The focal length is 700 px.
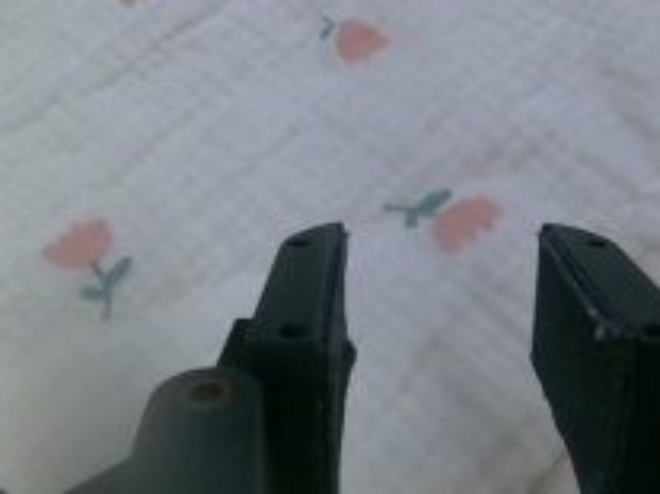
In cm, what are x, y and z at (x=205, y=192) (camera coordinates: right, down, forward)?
(-3.2, -1.4, 18.6)

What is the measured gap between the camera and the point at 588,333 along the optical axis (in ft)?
0.253

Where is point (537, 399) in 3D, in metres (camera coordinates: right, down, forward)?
(0.043, 0.032, 0.141)

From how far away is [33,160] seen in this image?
0.204 meters

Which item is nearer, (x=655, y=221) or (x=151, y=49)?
(x=655, y=221)

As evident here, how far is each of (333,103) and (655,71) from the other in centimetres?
8.9

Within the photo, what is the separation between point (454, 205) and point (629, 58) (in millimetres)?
69

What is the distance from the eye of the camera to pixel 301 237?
0.346ft

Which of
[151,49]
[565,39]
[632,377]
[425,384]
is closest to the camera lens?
[632,377]

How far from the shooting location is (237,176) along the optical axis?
0.188m

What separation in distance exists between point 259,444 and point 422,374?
0.091 m

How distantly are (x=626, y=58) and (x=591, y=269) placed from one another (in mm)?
125

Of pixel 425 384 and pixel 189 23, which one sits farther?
pixel 189 23

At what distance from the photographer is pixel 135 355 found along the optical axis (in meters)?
0.164

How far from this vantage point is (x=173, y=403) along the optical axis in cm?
6.9

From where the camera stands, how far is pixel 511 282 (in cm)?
15.6

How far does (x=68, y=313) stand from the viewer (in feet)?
0.568

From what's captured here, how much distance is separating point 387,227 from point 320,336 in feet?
0.322

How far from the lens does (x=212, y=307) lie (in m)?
0.167

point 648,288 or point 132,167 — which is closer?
point 648,288

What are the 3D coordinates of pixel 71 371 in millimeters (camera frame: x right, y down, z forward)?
(-59, 29, 165)

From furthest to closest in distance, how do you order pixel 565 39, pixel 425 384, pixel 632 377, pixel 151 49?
1. pixel 151 49
2. pixel 565 39
3. pixel 425 384
4. pixel 632 377

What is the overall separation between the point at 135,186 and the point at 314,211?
5.0 centimetres
